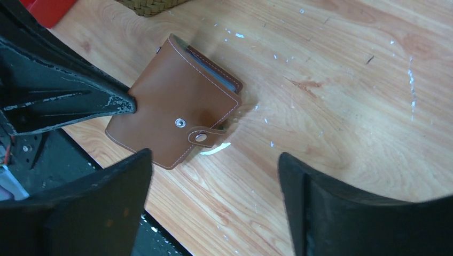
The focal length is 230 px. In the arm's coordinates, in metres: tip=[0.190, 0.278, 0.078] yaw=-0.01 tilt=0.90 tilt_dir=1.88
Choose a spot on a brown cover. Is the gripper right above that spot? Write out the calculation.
Brown cover: at (177, 90)
Spot straight below the gripper: (244, 144)
Offset right in the picture ≈ -0.037 m
Offset up in the picture ≈ 0.045 m
Picture right, in the arm's axes = (cos(yaw), sin(yaw)) = (cos(-0.01), sin(-0.01)) = (1.000, -0.010)
Picture up, in the arm's axes = (-sin(yaw), cos(yaw)) = (0.010, 1.000)
Move = offset right · picture right + offset up · picture up = -0.037 · (1.000, -0.010) + 0.045 · (0.010, 1.000) = (-0.037, 0.045) m
New position = tip + move = (0.190, 0.278) + (-0.037, 0.045) = (0.153, 0.323) m
Distance to move = √((-0.037)² + 0.045²) = 0.058 m
Lined up (within 0.02 m)? 0.058 ≥ 0.02, so no
